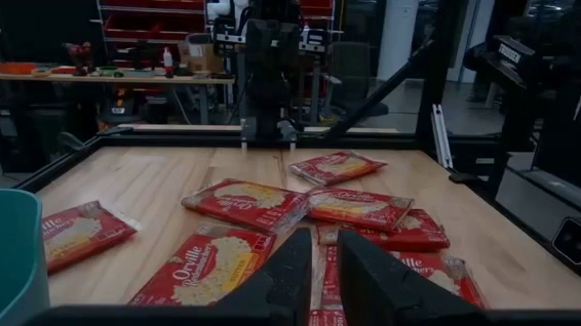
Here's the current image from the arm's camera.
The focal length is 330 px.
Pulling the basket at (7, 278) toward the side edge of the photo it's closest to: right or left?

Left.

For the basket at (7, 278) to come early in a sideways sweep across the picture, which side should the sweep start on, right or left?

Left.

